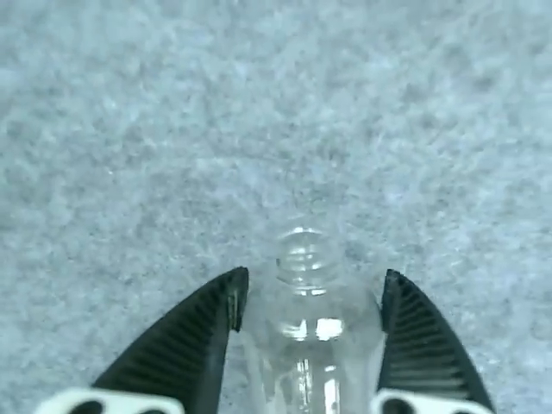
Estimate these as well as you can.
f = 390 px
Prompt: Checking: how far is point (149, 291) from my camera right now?
1. 21.7 cm 2. 5.5 cm 3. 13.8 cm 4. 8.7 cm
Response: 3

Prompt: I want the one farther from the camera, point (177, 224) or point (458, 355).
1. point (458, 355) 2. point (177, 224)
Response: 2

Prompt: In three-dimensional space, how far apart are point (76, 382) and point (177, 224)?
1. 6.2 cm 2. 9.1 cm
Response: 2

